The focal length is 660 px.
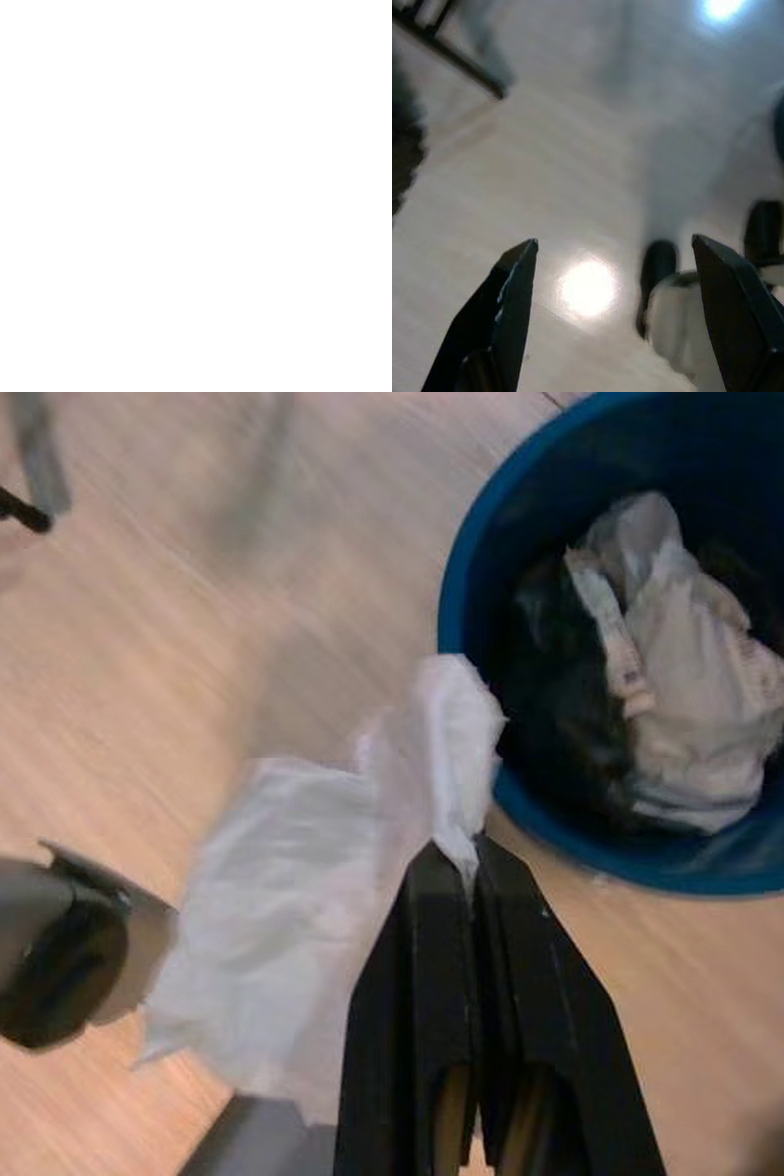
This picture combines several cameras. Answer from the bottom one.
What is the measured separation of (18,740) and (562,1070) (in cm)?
74.6

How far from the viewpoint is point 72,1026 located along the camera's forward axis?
0.36m

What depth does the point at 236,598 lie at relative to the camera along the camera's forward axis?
2.170ft

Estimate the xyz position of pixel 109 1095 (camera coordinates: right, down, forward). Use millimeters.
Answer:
(-275, 302, 646)

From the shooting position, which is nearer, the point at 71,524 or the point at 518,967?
the point at 518,967

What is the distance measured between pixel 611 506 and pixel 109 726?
20.07 inches

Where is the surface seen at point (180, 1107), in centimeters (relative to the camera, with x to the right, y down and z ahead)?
(-20.2, 30.8, 63.6)

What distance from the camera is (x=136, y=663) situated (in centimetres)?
67.2

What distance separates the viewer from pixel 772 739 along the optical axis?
1.362ft

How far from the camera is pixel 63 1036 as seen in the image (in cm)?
36.0

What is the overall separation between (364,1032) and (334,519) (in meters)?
0.65

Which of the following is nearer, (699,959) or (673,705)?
(673,705)

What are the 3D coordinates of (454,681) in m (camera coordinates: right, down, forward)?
(0.012, -0.019, 0.121)

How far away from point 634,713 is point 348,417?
1.474 ft

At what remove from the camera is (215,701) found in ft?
2.16

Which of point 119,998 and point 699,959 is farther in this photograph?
point 699,959

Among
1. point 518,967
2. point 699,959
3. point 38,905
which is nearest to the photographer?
point 518,967

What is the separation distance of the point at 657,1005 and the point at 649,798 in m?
0.25

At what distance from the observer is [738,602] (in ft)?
1.51

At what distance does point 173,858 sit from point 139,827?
0.05 meters

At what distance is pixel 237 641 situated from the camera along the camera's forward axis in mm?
659

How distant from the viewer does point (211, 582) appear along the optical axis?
0.67m

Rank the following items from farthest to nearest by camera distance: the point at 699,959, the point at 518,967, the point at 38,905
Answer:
the point at 699,959, the point at 38,905, the point at 518,967
